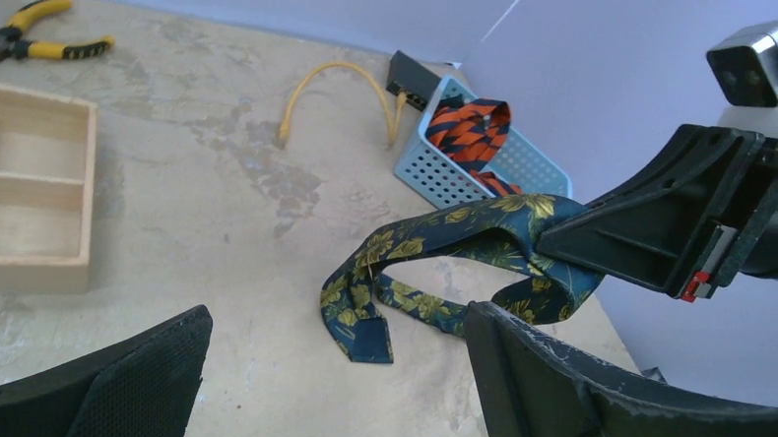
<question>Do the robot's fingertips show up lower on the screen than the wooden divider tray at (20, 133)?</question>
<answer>Yes.</answer>
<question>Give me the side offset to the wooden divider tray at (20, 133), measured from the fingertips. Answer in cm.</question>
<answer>Left 30.1 centimetres.</answer>
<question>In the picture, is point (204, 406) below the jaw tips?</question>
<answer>Yes.</answer>
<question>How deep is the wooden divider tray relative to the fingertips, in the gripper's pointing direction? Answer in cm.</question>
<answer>24.0 centimetres.</answer>
